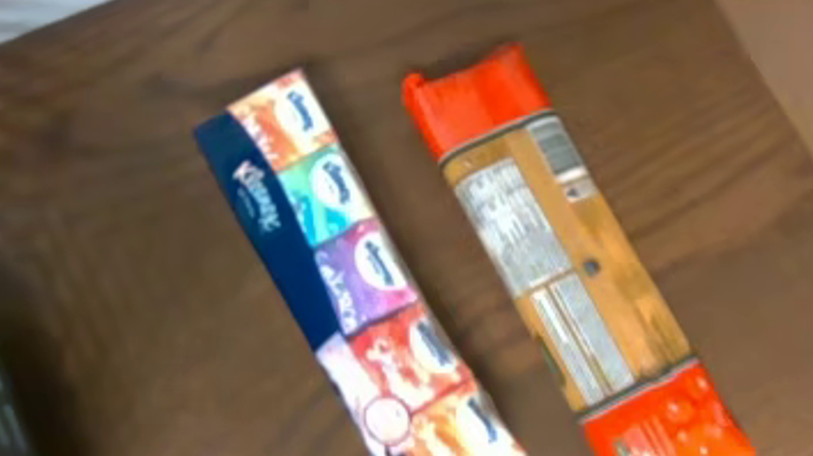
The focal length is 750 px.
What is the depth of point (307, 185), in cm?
43.0
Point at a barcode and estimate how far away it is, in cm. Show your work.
Pixel: (556, 146)
Edges: (542, 121), (569, 169)
Size in the image = √((569 − 542)² + (169 − 121)²) = 55 px
Real size ≈ 3.6 cm
Distance from the camera = focal length × real size / size in the image = 750 × 3.6 / 55 = 49.1 cm
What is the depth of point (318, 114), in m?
0.442
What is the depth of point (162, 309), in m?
0.470
